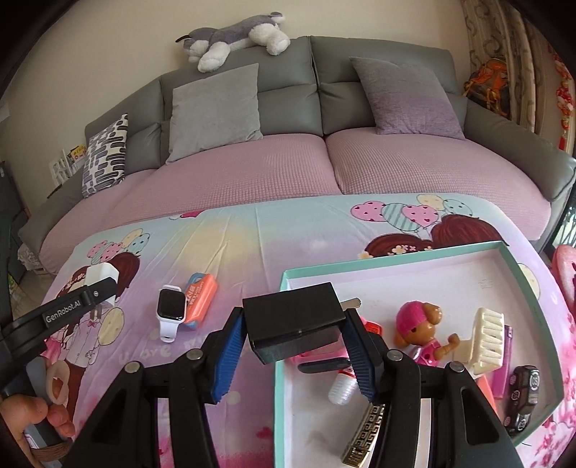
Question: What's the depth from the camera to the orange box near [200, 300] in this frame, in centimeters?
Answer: That's 23.4 centimeters.

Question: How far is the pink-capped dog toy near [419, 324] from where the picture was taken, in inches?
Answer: 6.0 inches, roughly.

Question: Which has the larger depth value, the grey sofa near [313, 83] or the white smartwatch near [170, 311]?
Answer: The grey sofa, I'd say.

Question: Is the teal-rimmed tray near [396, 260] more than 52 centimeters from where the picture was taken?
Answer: no

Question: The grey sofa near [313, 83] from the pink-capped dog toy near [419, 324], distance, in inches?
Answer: Somewhere around 40.2 inches.

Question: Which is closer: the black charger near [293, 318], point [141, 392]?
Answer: Point [141, 392] is nearer the lens.

